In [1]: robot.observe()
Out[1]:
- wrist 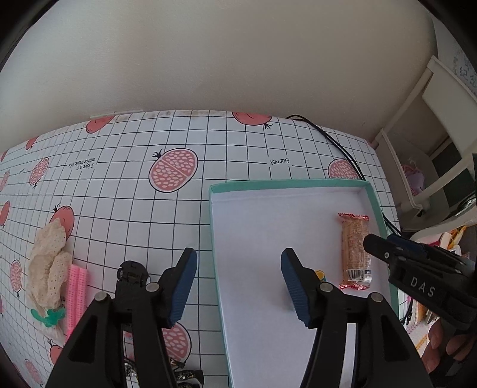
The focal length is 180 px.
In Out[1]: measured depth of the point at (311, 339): 15 cm
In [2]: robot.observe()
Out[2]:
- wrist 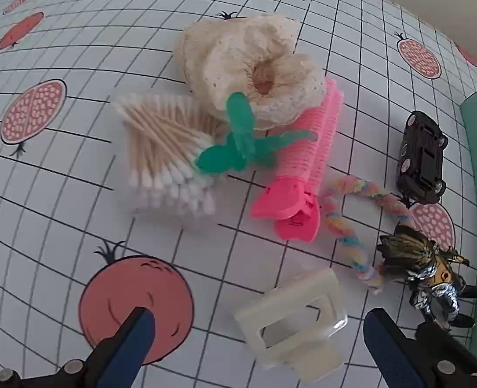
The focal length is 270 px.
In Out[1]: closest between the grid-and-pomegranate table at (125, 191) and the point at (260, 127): the grid-and-pomegranate table at (125, 191)
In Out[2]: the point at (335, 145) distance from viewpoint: 17 cm
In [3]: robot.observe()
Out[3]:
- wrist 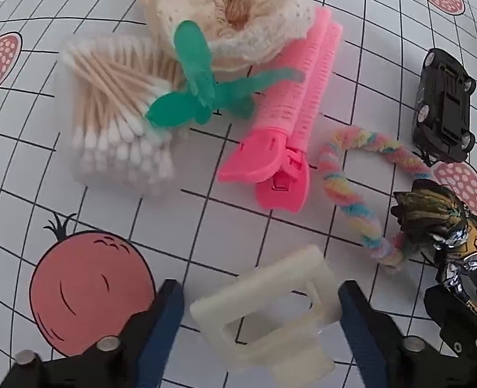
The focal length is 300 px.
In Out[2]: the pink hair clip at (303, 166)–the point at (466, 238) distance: 16 cm
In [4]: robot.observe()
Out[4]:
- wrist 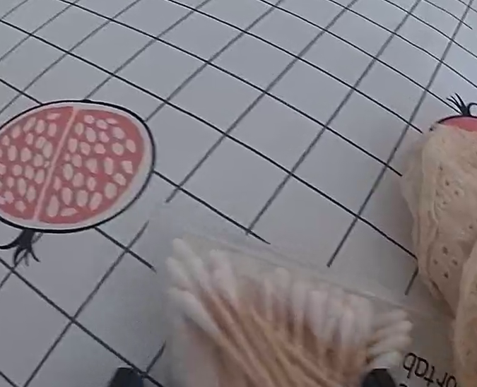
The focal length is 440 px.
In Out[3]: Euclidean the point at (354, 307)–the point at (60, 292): 13 cm
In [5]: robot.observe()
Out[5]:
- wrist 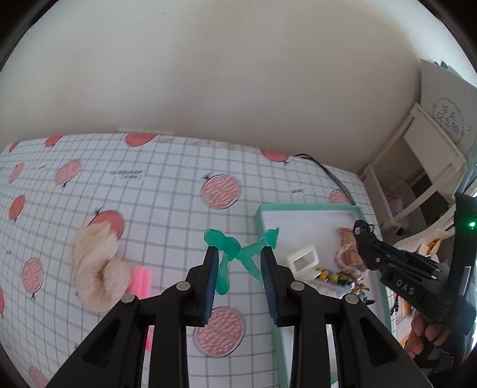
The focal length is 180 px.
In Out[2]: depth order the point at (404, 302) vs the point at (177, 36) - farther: the point at (177, 36)
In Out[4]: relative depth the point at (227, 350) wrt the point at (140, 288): -2 cm
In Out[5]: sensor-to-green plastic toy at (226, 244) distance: 13 cm
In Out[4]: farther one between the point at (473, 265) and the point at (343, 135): the point at (343, 135)
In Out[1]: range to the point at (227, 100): 33 cm
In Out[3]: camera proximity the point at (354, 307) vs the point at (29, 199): the point at (354, 307)
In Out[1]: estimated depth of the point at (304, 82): 28 cm
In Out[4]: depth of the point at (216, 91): 18 cm
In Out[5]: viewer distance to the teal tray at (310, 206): 29 cm
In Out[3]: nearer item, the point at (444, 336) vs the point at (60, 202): the point at (444, 336)
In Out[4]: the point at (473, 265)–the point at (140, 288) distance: 10 cm
